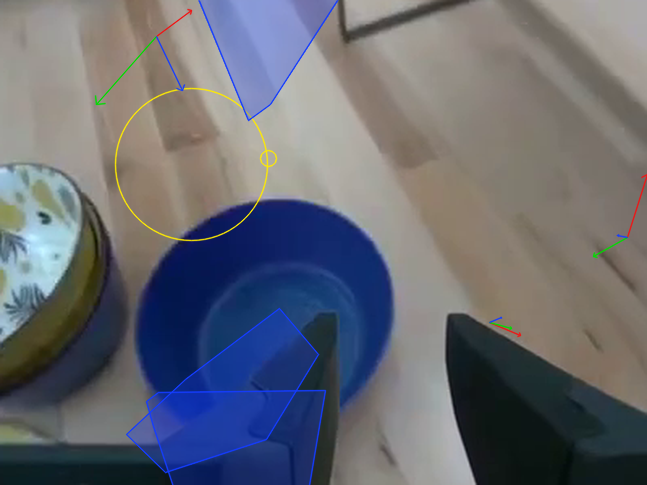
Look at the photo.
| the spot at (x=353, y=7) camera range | 16.9 in |
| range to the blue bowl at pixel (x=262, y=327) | 11.2 in |
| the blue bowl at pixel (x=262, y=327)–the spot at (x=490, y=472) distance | 8.4 in |
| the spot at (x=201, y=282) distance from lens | 11.1 in |
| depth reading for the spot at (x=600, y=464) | 2.1 in |
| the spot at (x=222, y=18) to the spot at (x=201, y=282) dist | 10.5 in |
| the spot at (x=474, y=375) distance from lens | 3.4 in |
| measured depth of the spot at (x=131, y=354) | 11.4 in |
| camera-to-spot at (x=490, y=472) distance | 3.2 in |
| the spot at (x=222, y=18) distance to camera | 17.4 in |
